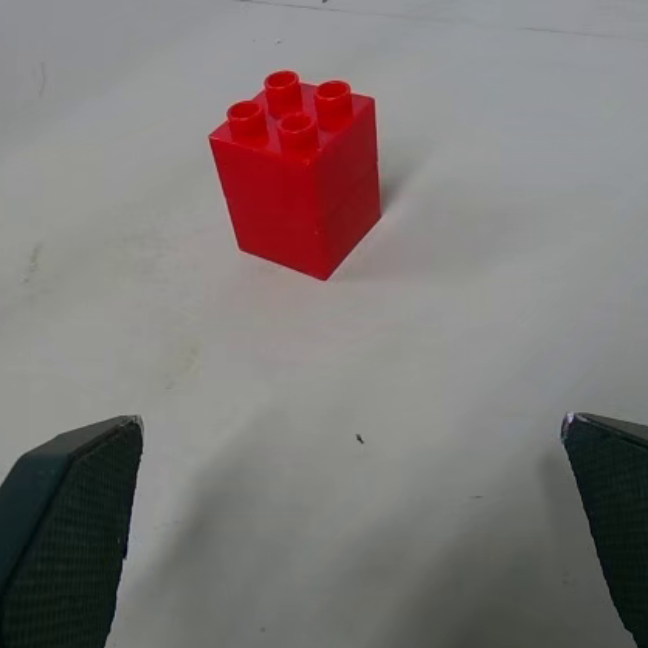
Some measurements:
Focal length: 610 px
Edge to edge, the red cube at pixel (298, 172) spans 4.4 centimeters.
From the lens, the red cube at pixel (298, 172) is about 14.8 centimeters away.
